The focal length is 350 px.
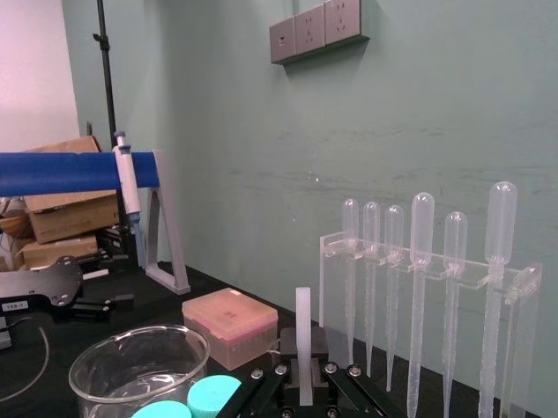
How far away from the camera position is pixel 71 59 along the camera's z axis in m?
2.240

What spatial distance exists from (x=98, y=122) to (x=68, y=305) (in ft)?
6.598

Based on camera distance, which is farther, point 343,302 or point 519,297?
point 343,302

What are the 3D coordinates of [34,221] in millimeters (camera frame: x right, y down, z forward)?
(-1119, 57, 1582)

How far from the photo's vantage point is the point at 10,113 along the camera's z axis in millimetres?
2094

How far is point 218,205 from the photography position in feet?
3.921

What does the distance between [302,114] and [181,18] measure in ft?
2.236

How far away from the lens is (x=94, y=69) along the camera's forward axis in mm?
1980

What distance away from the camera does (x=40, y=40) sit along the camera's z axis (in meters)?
2.158

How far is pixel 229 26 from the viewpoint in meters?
1.019

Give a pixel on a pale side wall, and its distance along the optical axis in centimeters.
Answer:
(31,69), 213.9 centimeters

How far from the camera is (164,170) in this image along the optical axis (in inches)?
26.22

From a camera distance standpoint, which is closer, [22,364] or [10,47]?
[22,364]

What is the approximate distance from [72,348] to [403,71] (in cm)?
71.8

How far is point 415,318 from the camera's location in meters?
0.254

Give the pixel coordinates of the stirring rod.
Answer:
(302, 341)

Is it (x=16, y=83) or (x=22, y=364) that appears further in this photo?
(x=16, y=83)

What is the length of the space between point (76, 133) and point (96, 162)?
2069mm

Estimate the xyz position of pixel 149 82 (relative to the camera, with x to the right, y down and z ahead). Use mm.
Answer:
(-538, -527, 1446)
